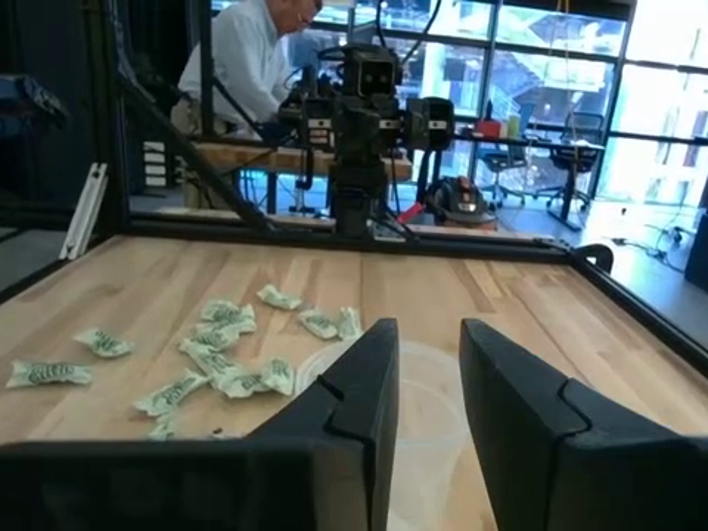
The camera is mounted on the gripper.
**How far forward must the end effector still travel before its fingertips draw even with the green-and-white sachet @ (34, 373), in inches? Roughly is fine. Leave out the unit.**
9

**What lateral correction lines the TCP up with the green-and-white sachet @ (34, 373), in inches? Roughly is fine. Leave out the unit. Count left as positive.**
12

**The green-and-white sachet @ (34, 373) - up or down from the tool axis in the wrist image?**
down

